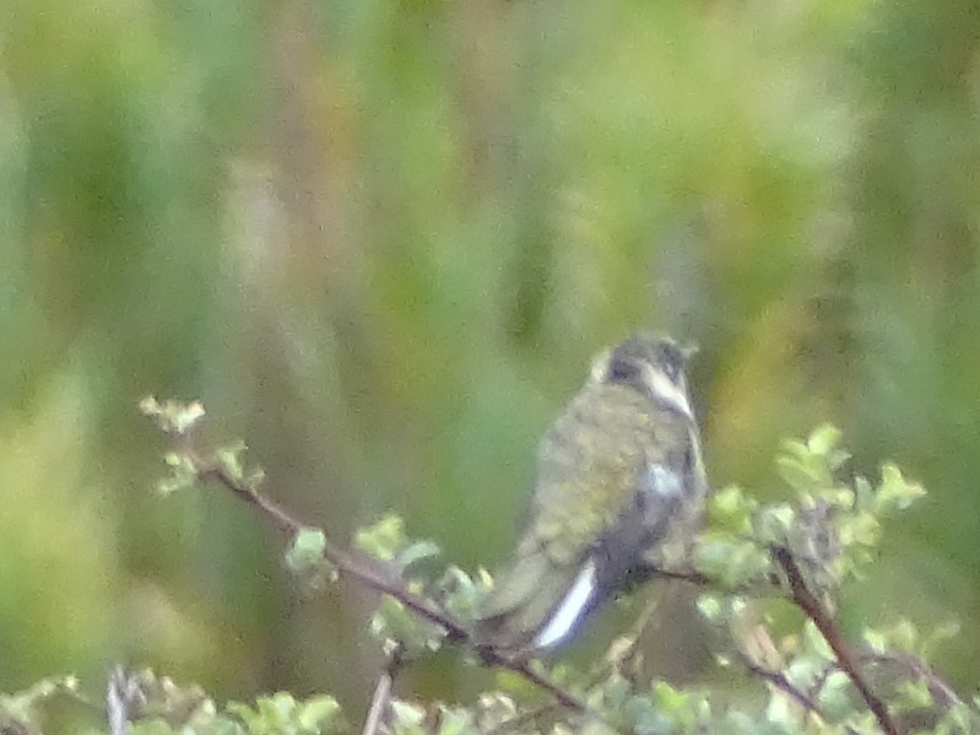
length of the perched bird at 604,498:
12.2 cm.
distance the bare twig at 417,601 to the perched bird at 604,498:
19.8 cm.
depth of the bare twig at 417,601:
78.9 cm.
